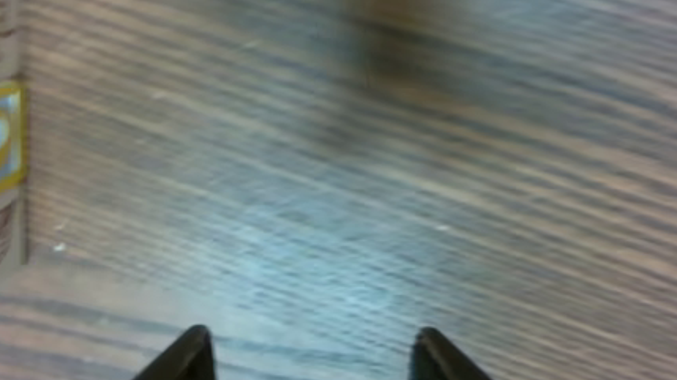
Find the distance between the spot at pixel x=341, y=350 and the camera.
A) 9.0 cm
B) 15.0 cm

B) 15.0 cm

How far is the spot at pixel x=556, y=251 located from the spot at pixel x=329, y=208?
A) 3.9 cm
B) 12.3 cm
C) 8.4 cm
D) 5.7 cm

D) 5.7 cm

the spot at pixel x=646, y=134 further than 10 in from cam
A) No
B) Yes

A) No

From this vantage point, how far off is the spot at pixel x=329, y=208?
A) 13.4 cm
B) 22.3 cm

A) 13.4 cm

